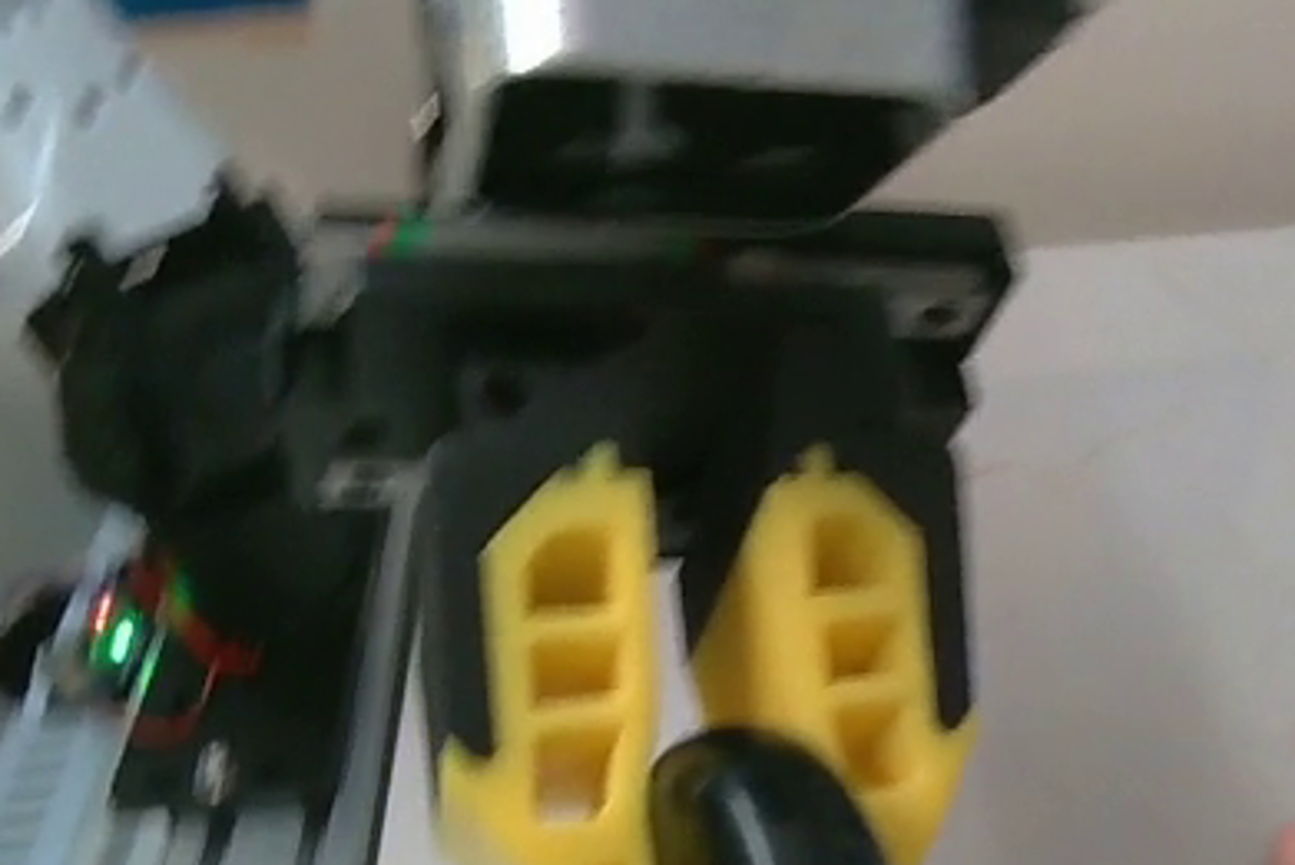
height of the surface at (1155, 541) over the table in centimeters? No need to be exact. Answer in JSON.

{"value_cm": 0}

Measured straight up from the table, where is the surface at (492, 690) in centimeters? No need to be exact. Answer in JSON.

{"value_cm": 20}

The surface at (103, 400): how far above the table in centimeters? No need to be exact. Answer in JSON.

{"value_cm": 11}

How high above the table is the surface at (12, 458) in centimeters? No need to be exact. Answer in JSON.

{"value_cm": 0}

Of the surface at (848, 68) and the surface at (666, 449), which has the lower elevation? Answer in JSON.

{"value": "surface at (666, 449)"}

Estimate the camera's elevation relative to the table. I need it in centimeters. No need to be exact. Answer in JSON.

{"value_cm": 31}

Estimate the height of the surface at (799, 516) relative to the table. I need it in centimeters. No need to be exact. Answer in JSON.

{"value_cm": 21}

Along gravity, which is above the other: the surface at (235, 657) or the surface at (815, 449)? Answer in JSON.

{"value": "surface at (815, 449)"}

